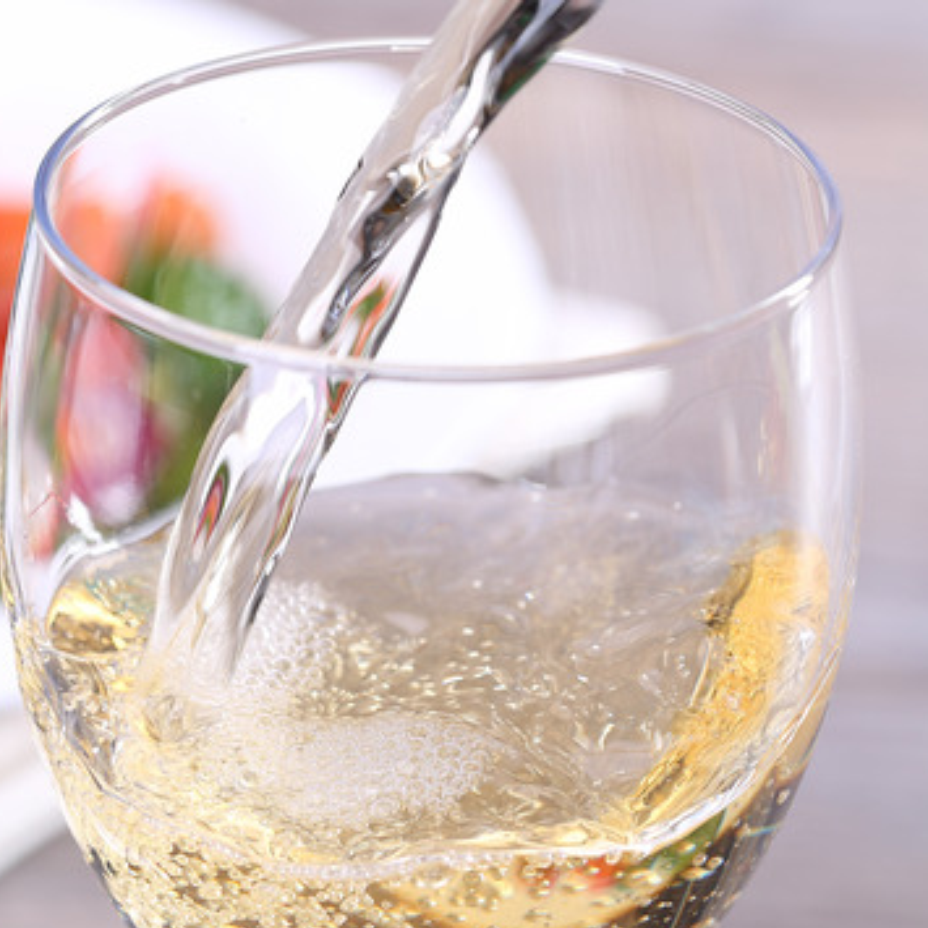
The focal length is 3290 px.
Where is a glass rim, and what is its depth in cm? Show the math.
Pixel: (422, 369)
Opposite edges: (37, 220), (837, 236)
Apparent span = √((837 - 37)² + (236 - 220)²) = 800 px
Actual span ≈ 6.2 cm
Depth = focal length × actual span / apparent span = 3290 × 6.2 / 800 = 25.5 cm
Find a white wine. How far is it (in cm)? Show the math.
Pixel: (443, 777)
Opposite edges: (90, 856), (827, 675)
Apparent span = √((827 - 90)² + (856 - 675)²) = 759 px
Actual span ≈ 6.2 cm
Depth = focal length × actual span / apparent span = 3290 × 6.2 / 759 = 26.9 cm
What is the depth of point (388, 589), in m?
0.283
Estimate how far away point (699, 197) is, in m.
0.278
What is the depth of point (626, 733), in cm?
27.0
